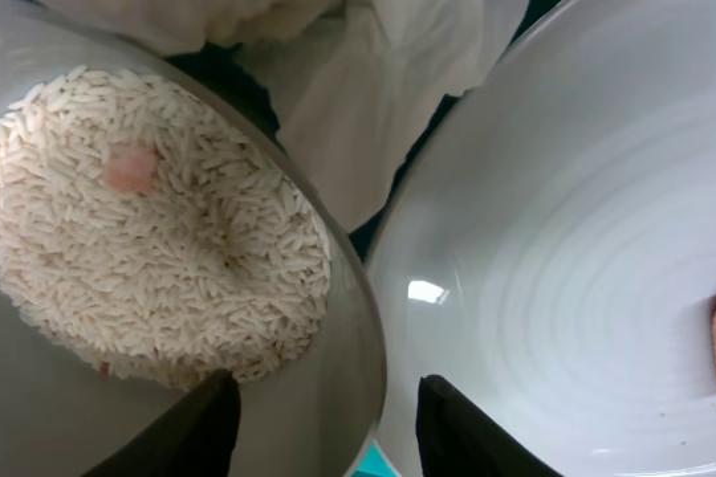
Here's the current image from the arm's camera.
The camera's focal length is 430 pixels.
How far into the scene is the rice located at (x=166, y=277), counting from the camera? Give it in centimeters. Its depth is about 11.1cm.
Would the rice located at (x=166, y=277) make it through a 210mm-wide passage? Yes
